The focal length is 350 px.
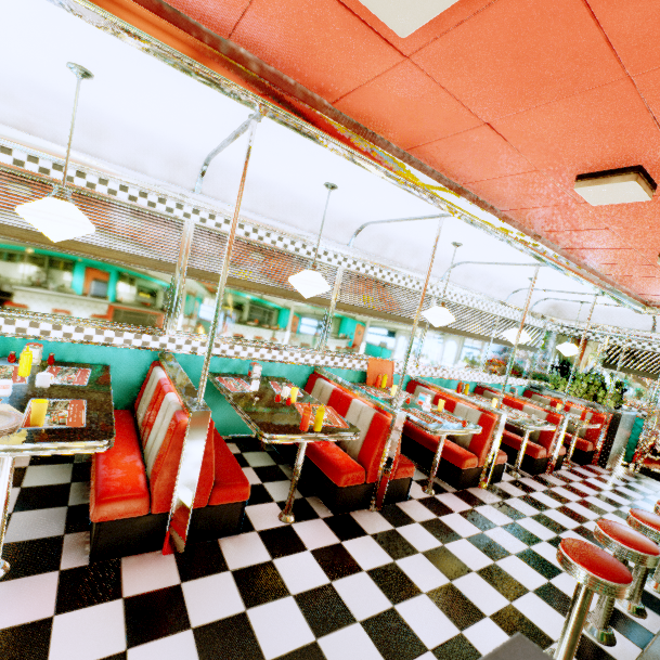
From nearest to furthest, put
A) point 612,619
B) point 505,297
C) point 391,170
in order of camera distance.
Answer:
point 391,170 → point 612,619 → point 505,297

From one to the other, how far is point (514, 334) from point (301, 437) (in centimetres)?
422

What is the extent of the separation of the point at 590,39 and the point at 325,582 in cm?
338

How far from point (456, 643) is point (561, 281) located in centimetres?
495

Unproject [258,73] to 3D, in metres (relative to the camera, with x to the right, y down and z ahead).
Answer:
(-0.40, -1.42, 1.94)

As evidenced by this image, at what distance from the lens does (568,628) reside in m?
2.23

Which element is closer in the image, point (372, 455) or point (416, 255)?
point (372, 455)

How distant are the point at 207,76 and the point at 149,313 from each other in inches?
98.5

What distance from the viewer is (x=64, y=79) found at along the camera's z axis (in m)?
2.40

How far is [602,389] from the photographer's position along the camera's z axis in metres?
7.44

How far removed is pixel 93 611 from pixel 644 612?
423cm

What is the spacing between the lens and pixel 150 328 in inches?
144

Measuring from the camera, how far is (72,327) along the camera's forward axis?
326 cm

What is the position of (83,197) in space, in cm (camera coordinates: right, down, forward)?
(-225, -121, 316)

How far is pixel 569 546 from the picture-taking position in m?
2.25

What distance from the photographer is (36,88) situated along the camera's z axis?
8.53ft

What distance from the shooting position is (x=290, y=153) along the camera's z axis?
280 centimetres

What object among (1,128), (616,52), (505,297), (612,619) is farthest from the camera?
(505,297)

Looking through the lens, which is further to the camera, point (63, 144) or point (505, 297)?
point (505, 297)

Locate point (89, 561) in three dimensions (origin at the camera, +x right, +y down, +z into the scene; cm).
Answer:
(-158, 152, 224)

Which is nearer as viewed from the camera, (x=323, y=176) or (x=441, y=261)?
(x=323, y=176)

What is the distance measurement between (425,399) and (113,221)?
415 cm

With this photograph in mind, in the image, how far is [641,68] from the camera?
144 centimetres
